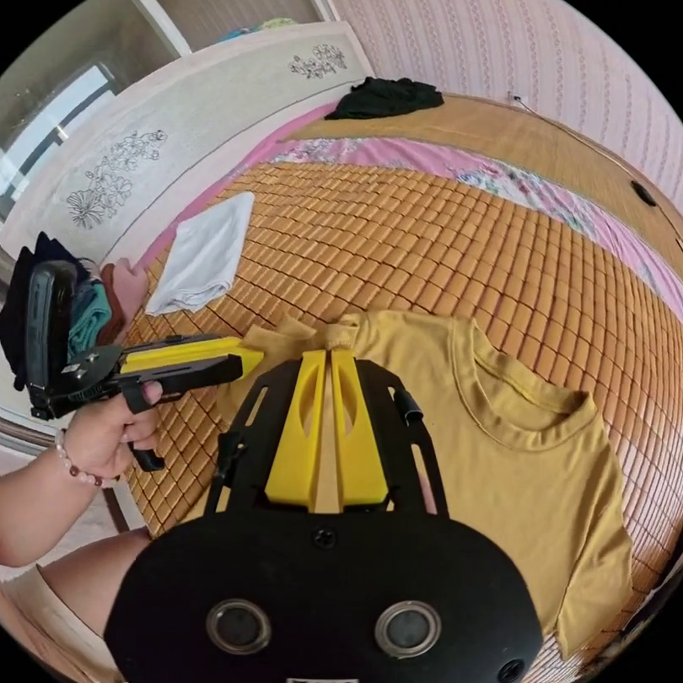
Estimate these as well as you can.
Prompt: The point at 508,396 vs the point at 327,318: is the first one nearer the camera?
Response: yep

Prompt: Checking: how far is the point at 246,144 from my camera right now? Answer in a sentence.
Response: It's 715 mm away.

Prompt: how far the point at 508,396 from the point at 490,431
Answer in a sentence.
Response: That's roughly 40 mm.

